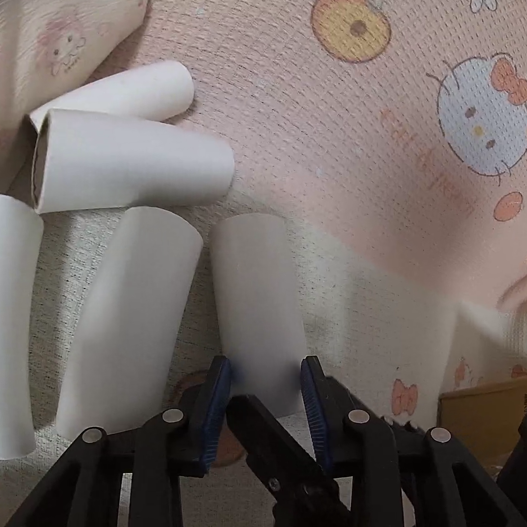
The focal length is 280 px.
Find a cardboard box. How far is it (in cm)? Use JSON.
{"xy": [486, 415], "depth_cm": 22.0}
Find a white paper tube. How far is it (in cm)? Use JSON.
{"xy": [129, 323], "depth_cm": 9.4}
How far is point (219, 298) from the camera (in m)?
0.134
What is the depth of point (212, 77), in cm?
15.9
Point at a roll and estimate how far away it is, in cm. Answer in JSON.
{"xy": [253, 269], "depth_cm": 13.0}
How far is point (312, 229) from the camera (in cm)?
22.0
